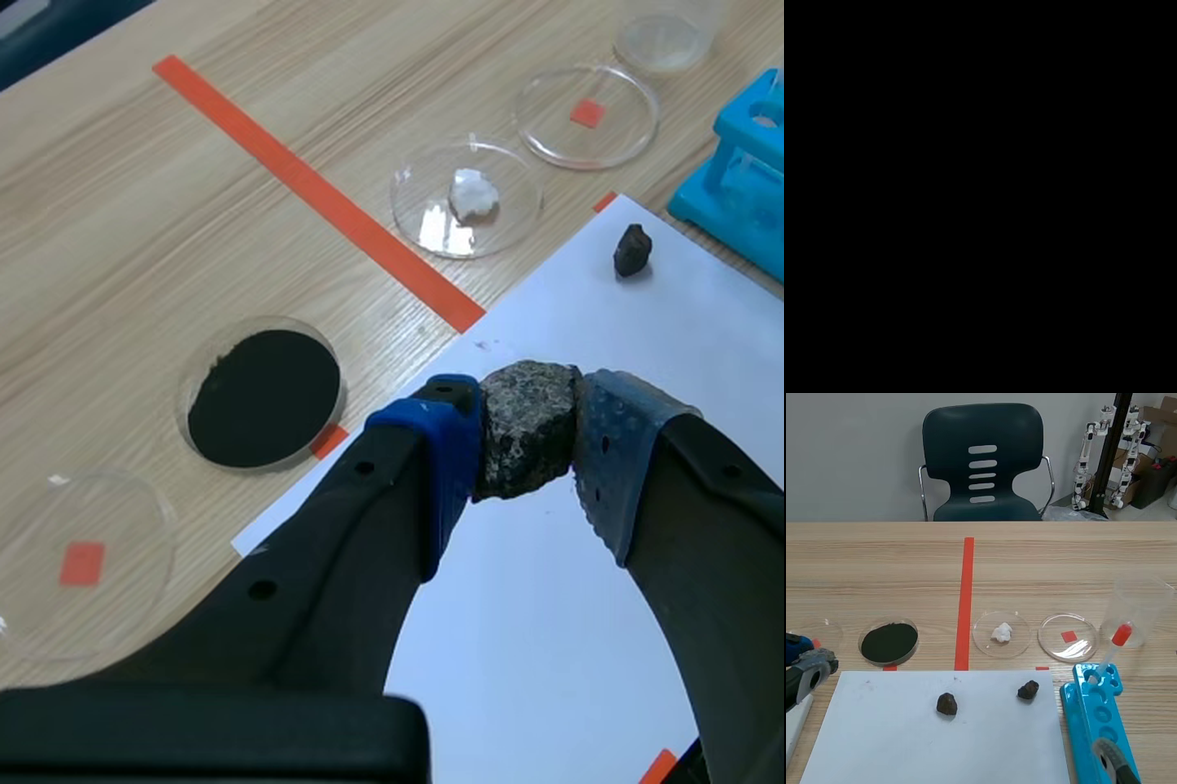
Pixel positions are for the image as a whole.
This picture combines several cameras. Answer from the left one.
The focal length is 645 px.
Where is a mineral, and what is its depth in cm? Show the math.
Position in the image: (523, 413)
Endpoints: (484, 429), (575, 433)
Size in pixels = √((575 − 484)² + (433 − 429)²) = 91 px
True size ≈ 1.9 cm
Distance = focal length × true size ÷ size in pixels = 645 × 1.9 ÷ 91 = 13.5 cm
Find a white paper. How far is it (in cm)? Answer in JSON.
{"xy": [549, 629], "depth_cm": 28.6}
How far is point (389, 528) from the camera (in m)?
0.10
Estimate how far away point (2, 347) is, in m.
0.36
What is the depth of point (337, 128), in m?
0.42
